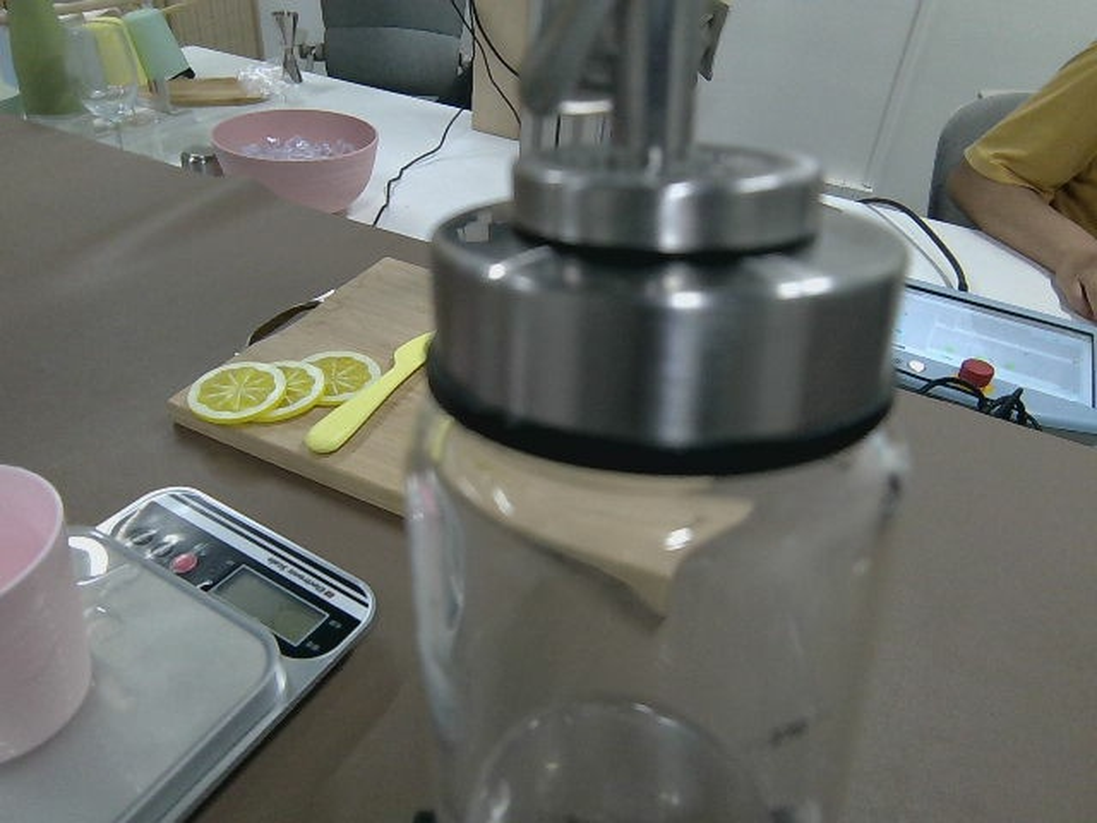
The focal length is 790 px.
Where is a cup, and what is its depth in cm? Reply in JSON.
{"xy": [43, 635], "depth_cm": 25.5}
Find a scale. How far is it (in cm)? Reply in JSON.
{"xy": [218, 621], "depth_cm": 33.3}
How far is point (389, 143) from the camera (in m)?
1.237
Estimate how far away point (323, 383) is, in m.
0.494
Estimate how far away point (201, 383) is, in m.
0.489
